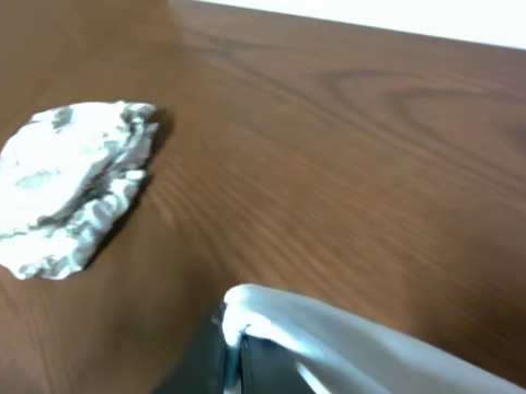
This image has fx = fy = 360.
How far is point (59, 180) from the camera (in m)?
0.400
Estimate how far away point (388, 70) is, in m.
0.383
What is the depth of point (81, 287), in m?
0.374
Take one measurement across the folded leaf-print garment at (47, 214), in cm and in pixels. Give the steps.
Actual span ≈ 24.1 cm
Endpoints: (15, 277), (105, 103)
Span in the image = √((105 − 15)² + (277 − 103)²) = 196 px
